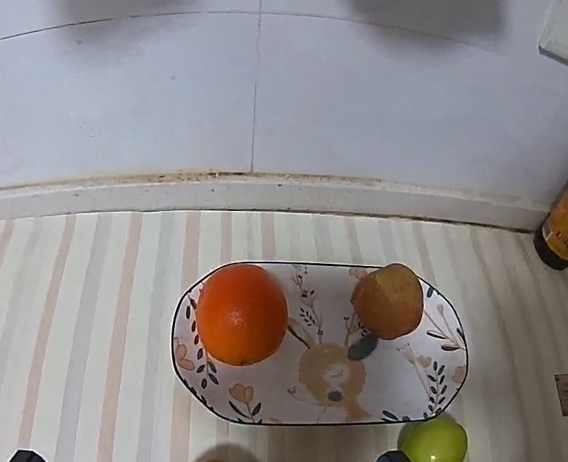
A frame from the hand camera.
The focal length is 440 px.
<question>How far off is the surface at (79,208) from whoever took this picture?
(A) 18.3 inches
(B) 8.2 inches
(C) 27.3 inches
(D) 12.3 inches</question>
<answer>A</answer>
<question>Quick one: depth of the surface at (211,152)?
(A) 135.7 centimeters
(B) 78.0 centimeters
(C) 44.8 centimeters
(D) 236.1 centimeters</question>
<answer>C</answer>
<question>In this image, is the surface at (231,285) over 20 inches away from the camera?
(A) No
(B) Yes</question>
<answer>A</answer>
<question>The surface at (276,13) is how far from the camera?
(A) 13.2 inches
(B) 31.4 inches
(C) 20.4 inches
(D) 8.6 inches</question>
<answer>A</answer>
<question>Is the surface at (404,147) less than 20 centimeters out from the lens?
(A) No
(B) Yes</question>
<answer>A</answer>
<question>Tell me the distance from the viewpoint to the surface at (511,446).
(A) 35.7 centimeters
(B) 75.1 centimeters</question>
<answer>A</answer>
